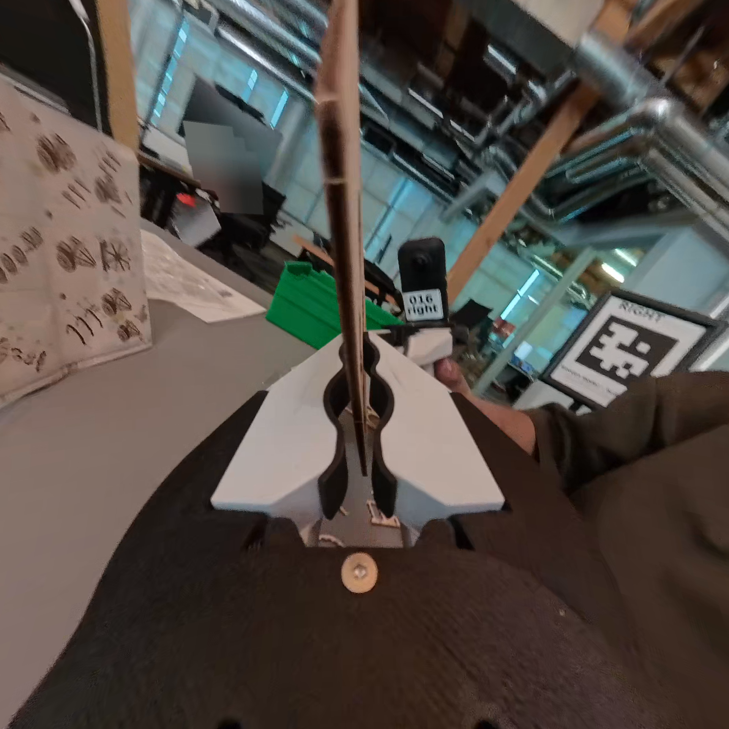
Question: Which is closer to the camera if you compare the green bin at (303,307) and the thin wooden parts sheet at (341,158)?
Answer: The thin wooden parts sheet.

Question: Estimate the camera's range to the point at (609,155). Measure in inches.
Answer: 89.5 inches.

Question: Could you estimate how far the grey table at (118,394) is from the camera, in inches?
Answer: 8.8 inches.

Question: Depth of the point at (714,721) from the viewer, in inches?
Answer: 8.1 inches.

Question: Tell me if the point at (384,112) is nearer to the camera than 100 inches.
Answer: No.

